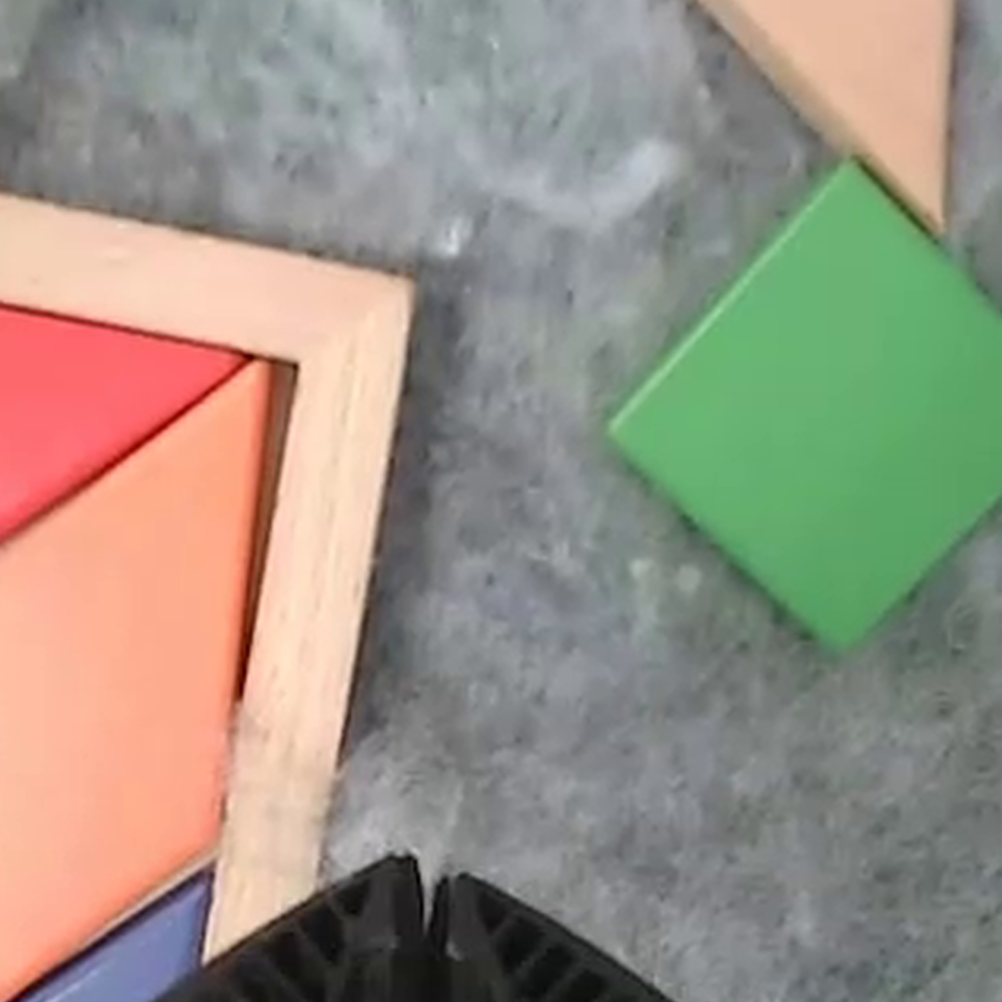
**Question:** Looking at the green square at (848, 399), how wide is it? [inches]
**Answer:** Approximately 1.4 inches

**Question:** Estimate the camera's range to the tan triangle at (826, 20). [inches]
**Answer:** Approximately 5.4 inches

